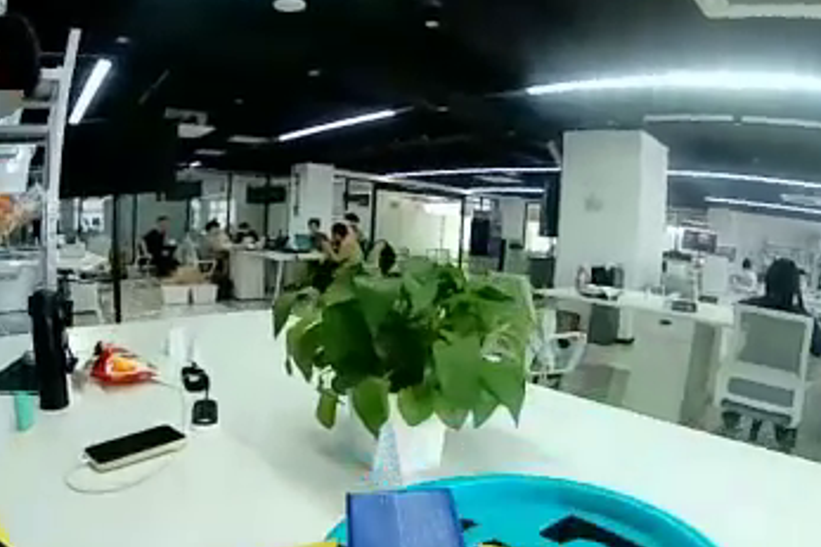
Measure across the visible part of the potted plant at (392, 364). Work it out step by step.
Real size ≈ 33.3 cm
Edge pixels: (287, 364), (526, 364)
Size in pixels = 526 - 287 = 239 px
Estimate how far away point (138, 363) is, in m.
0.991
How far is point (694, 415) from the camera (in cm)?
283.2
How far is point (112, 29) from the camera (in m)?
2.989
